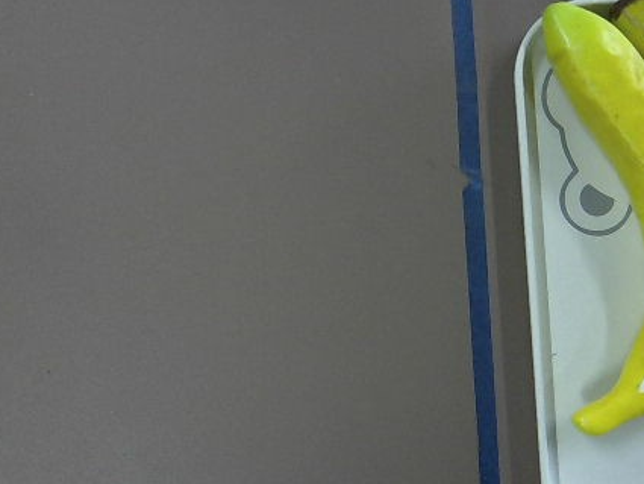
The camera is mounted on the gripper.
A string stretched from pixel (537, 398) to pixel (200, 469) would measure 17 cm.
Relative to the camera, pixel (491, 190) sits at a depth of 34 cm.
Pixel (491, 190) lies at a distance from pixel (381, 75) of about 8 cm.
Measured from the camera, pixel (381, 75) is 34 cm away.
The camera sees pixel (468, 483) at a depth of 35 cm.
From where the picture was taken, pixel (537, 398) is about 34 cm away.
